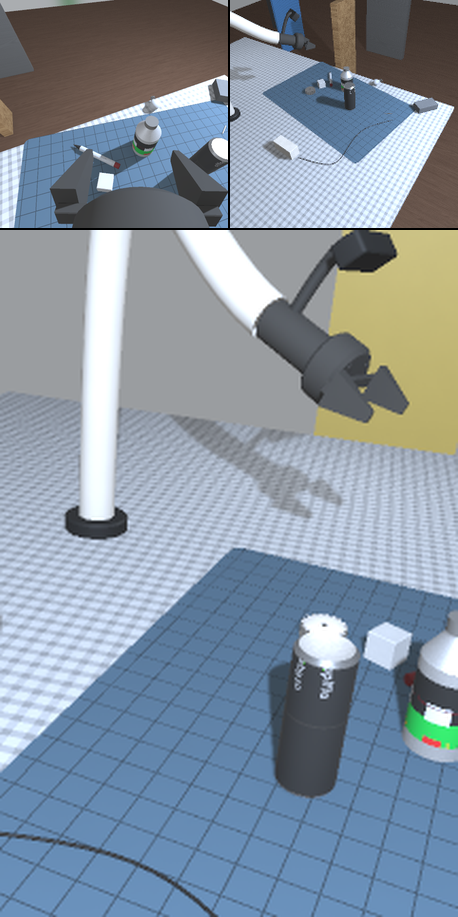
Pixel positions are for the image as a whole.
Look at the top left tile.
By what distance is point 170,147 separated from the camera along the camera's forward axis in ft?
1.405

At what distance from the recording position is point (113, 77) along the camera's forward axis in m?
2.049

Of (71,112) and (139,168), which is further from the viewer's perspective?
(71,112)

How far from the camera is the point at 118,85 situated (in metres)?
1.949

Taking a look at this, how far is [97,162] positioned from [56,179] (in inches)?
4.22

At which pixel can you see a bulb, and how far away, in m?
[154, 103], 0.490 m

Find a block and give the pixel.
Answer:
(105,182)

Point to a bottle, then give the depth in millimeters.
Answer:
(146,136), 336 millimeters

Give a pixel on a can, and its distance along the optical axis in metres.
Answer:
(214, 155), 0.278 metres

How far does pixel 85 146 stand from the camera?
16.98 inches

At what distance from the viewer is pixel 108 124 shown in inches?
18.82

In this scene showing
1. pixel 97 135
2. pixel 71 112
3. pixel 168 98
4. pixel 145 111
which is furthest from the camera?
pixel 71 112

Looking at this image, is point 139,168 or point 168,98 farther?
point 168,98

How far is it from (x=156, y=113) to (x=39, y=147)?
15.08 inches

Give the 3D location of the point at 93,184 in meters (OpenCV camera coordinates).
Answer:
(-0.050, 0.176, 0.370)

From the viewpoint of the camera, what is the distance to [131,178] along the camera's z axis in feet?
1.236

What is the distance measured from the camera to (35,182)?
37.4 centimetres

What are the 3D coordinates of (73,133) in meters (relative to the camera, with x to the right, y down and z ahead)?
(-0.123, 0.059, 0.458)

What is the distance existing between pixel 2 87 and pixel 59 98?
76.5 centimetres

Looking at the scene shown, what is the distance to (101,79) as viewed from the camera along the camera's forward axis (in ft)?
6.637

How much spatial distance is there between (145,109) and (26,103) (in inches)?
66.01

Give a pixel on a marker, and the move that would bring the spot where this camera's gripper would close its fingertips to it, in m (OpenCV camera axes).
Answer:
[100,157], offset (-0.052, 0.080, 0.267)
